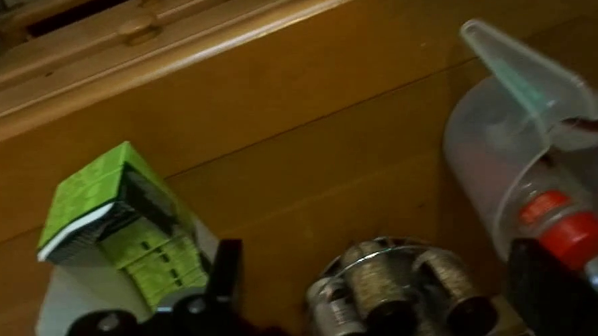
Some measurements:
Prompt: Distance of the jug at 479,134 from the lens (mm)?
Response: 413 mm

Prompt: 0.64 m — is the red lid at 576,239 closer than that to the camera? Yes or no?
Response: yes

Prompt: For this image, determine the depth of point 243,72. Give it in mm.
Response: 380 mm

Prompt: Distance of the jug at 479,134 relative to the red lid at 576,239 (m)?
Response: 0.111 m

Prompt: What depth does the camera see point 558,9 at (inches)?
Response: 16.0 in

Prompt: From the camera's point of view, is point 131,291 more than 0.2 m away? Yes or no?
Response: yes

